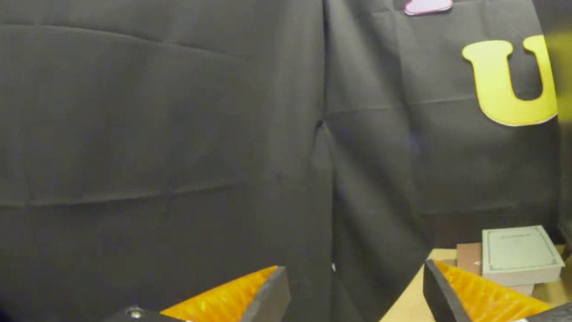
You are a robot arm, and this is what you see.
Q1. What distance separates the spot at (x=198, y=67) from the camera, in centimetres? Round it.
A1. 70

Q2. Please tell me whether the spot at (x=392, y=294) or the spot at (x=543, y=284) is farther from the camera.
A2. spot at (x=392, y=294)

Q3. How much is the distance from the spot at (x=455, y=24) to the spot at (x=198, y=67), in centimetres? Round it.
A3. 86

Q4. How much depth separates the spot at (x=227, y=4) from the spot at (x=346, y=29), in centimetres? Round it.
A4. 26

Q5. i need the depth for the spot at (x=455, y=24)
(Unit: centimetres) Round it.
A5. 77

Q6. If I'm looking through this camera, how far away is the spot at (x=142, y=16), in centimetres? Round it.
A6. 57

